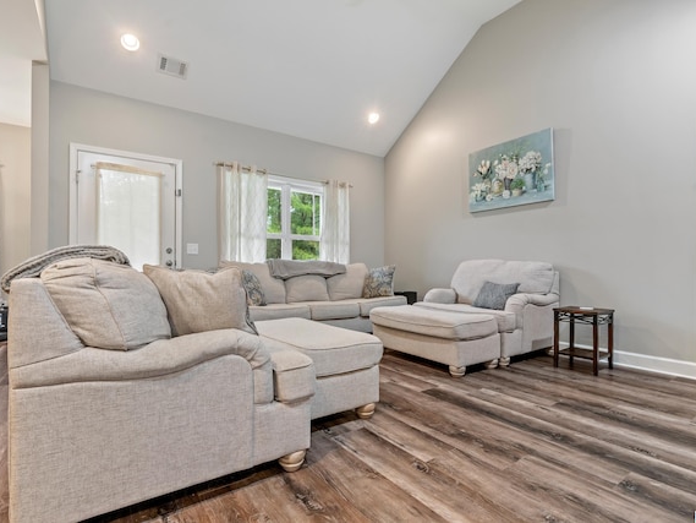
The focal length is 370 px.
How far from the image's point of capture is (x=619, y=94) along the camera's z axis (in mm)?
3312

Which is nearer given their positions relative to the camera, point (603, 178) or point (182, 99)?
point (603, 178)

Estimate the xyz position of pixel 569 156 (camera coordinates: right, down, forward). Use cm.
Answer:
(215, -102, 364)

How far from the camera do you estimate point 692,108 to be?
116 inches

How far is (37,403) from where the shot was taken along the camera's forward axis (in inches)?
40.4

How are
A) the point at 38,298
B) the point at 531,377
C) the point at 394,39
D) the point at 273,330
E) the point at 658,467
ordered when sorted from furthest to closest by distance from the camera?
the point at 394,39 > the point at 531,377 > the point at 273,330 > the point at 658,467 > the point at 38,298

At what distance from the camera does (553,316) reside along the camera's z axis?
3.53m

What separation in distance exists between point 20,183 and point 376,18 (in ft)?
15.4

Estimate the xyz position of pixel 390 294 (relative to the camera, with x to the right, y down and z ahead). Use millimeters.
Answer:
(542, 424, 4718)

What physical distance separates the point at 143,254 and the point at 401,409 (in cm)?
319

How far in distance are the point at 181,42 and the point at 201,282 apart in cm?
318

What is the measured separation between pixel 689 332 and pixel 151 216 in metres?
5.02

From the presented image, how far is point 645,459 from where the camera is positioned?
1.68 metres

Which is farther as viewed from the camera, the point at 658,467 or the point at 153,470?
the point at 658,467

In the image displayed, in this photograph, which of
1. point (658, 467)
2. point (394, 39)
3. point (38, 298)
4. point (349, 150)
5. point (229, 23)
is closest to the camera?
point (38, 298)

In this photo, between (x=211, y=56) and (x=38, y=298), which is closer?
(x=38, y=298)

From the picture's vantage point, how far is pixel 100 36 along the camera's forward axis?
326 centimetres

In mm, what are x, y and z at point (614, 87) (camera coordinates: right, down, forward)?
(2362, -1543, 3339)

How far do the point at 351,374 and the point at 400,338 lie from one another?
1.46 m

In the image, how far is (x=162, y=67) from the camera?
3.65 m

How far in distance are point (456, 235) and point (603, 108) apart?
6.30 ft

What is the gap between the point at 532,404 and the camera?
233 cm

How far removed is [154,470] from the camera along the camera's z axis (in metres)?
1.22
